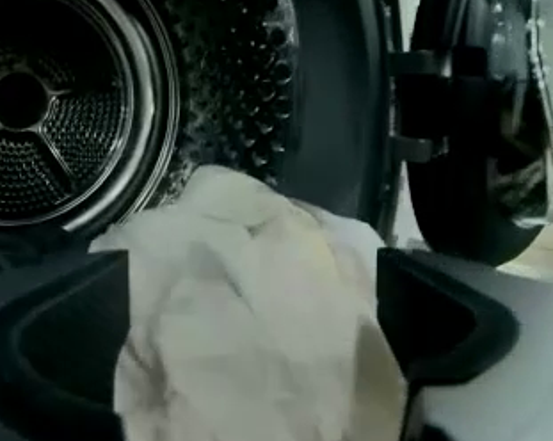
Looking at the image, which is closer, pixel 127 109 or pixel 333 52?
pixel 333 52

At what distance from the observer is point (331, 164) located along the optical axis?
21.3cm

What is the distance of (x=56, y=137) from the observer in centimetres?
36.1

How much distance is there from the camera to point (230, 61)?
0.36m

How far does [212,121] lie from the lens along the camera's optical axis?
1.427 ft

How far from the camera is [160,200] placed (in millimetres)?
523

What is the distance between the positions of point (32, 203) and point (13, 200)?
0.113 feet

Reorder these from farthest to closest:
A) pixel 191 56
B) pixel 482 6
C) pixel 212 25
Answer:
1. pixel 191 56
2. pixel 212 25
3. pixel 482 6

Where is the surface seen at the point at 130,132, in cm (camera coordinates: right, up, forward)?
(-28.1, 15.4, 45.2)

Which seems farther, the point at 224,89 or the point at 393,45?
the point at 224,89

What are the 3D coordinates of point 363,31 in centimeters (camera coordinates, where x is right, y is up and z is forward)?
(6.2, 12.1, 14.4)

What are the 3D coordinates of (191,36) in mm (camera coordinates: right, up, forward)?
(-149, 309, 370)

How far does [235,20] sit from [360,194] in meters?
0.30

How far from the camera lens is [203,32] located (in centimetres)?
35.1

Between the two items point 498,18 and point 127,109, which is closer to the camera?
point 498,18

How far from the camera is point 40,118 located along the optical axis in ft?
1.07

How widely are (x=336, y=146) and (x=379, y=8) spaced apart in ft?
0.36

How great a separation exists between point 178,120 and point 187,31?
0.590 ft

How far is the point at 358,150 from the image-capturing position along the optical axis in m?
0.20

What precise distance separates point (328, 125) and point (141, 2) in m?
0.43

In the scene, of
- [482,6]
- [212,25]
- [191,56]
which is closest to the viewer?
[482,6]

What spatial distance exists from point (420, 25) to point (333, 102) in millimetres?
96

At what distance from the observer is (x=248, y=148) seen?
397mm
